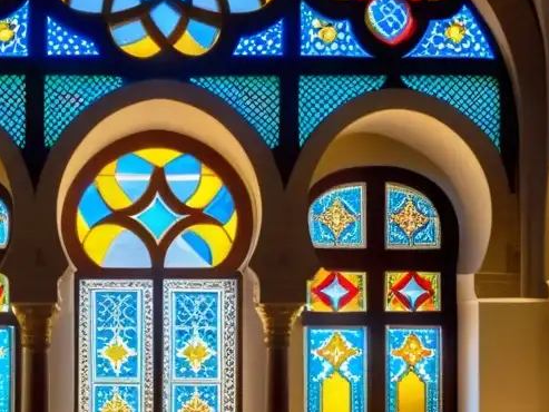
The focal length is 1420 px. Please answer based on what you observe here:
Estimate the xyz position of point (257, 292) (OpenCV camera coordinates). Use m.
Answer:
(-0.13, 0.64, 10.57)

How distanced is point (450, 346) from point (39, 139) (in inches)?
144

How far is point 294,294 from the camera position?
10.4 meters

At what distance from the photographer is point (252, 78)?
1064 cm

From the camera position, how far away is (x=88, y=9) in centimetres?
1072

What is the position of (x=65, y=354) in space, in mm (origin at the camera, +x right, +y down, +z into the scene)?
(-1657, 1178, 11157)

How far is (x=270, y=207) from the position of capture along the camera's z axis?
10.5m

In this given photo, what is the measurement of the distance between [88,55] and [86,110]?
1.53ft

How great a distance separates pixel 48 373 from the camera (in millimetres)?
10675

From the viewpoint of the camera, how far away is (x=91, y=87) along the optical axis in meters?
10.5

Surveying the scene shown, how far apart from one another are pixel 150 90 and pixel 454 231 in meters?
2.81

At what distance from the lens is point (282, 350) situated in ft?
34.8

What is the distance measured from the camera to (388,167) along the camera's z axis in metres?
11.5

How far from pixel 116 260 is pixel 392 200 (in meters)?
2.28

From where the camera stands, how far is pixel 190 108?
10.5 metres

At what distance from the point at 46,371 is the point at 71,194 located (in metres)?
1.50

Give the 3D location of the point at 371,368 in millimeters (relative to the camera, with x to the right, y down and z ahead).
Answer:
(767, 1288, 11355)

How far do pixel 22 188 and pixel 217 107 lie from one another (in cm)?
155
